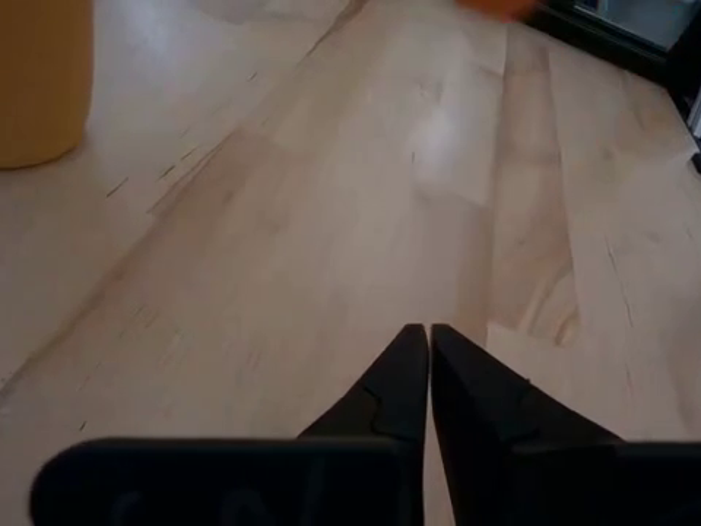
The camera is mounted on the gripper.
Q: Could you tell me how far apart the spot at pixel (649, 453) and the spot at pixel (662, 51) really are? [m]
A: 0.620 meters
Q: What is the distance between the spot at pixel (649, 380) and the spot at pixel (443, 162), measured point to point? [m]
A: 0.155 meters
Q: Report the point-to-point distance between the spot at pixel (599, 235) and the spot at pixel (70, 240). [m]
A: 0.262 meters
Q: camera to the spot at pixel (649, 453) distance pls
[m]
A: 0.033 meters
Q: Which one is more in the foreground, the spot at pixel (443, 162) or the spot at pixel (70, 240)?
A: the spot at pixel (70, 240)
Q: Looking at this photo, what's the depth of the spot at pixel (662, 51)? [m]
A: 0.497 meters
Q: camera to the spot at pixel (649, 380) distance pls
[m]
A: 0.201 meters
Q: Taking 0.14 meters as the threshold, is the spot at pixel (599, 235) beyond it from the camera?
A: yes
